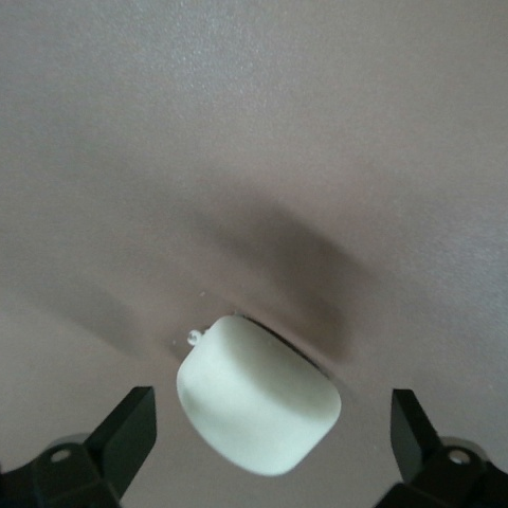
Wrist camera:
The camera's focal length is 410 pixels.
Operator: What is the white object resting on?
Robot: The white object is resting on a plain greyish-brown surface.
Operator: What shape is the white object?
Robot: A rounded rectangle
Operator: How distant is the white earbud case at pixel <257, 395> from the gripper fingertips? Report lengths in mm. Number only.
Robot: 20
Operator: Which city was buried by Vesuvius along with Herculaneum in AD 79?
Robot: Pompeii
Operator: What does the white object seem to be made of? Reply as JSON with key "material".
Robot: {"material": "silicone or plastic"}
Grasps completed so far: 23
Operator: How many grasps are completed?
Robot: 23 grasps
